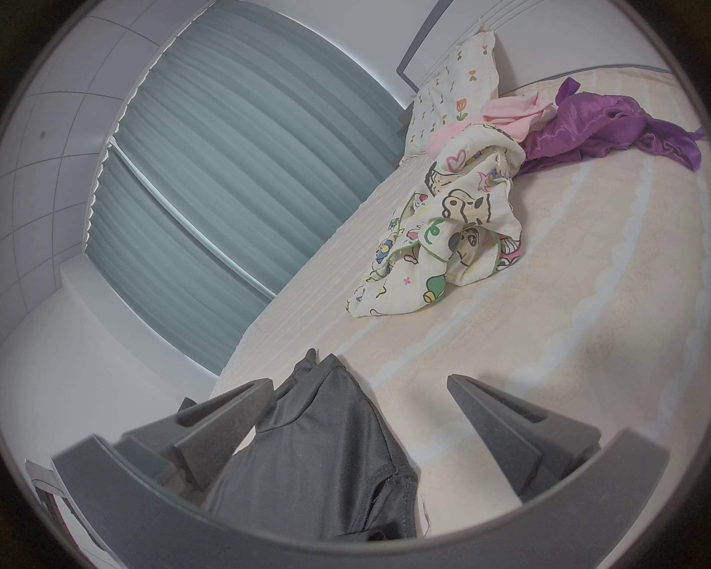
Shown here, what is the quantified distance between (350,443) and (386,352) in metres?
0.09

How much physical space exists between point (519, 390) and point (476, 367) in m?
0.03

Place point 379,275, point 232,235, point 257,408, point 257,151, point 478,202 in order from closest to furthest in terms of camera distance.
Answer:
point 257,408
point 478,202
point 379,275
point 257,151
point 232,235

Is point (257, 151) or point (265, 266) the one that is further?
point (265, 266)

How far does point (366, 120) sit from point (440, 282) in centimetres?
152.2

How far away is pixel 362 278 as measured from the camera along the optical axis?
0.30 meters

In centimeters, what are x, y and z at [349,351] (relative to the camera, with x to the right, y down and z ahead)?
(-0.8, 8.5, 23.7)

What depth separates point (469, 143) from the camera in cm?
12.6

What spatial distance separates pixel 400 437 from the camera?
11.6cm

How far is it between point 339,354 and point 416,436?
15.2 centimetres

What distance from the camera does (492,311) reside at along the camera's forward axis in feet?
0.42

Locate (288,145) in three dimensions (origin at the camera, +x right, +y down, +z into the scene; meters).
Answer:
(-0.470, -0.984, 1.130)

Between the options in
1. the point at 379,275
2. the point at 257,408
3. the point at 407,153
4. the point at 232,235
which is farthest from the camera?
the point at 232,235

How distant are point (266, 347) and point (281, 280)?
42.02 inches

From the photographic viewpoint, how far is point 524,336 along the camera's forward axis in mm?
98

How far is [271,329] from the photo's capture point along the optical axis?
2.214 ft

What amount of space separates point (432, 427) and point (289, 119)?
1.65m

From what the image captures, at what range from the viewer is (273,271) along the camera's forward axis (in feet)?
4.96

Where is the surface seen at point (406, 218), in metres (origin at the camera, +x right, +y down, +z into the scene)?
(0.072, -0.094, 0.258)

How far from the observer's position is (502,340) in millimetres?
109

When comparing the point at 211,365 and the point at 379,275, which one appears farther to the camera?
the point at 211,365

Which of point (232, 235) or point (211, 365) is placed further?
point (211, 365)

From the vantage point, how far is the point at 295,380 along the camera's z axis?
10.70 inches
